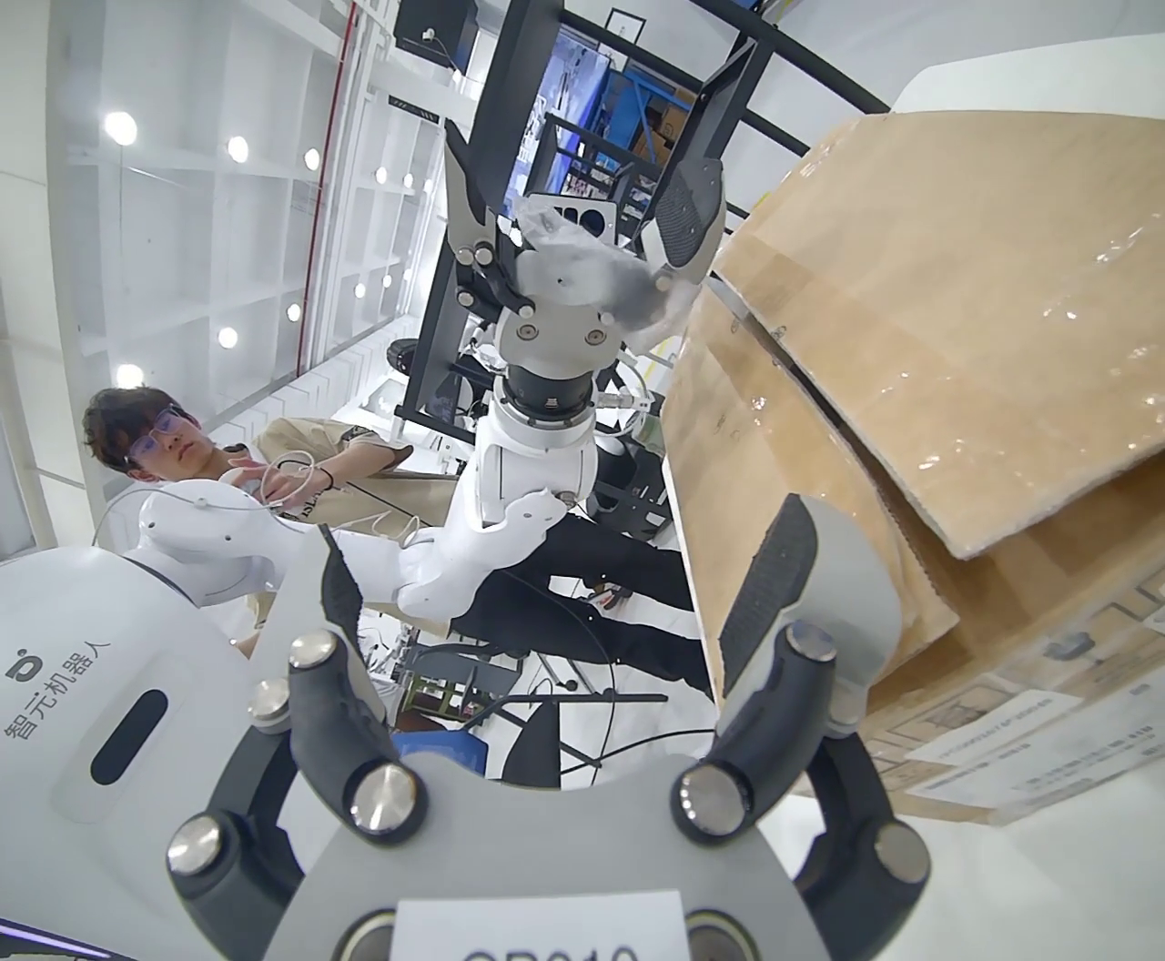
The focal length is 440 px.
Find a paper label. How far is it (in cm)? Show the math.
Position in the image: (641, 925)
Endpoints: (395, 925), (685, 925)
Apparent span = 685 − 395 = 290 px
Actual span ≈ 3.1 cm
Distance = focal length × actual span ÷ apparent span = 440 × 3.1 ÷ 290 = 4.7 cm
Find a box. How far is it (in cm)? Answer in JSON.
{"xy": [952, 288], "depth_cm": 13.5}
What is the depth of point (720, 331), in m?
0.304
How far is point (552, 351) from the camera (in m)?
0.254
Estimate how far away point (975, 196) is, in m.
0.143
